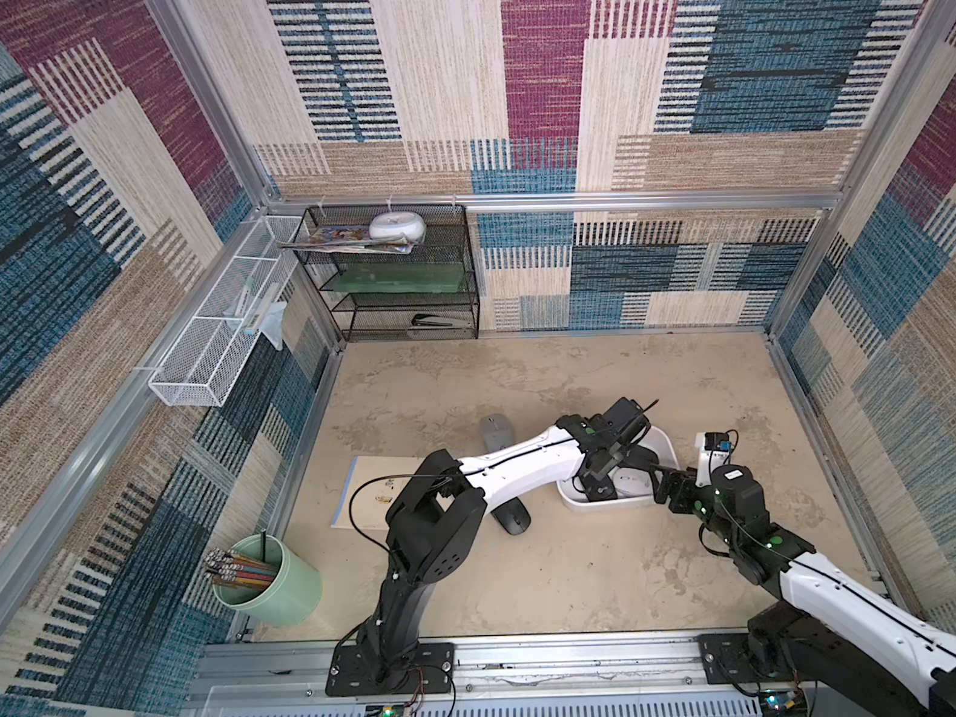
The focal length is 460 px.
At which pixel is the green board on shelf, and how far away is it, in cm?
(396, 278), 98.6 cm
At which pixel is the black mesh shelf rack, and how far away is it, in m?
(405, 270), 1.092 m
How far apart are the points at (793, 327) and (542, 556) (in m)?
0.864
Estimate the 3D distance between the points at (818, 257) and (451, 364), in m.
0.911
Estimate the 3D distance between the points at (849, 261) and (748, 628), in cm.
76.2
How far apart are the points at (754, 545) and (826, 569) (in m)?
0.089
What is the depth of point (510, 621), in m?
0.796
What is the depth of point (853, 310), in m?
0.963
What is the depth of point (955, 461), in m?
0.736
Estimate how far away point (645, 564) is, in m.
0.858
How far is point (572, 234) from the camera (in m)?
1.048
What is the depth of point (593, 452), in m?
0.640
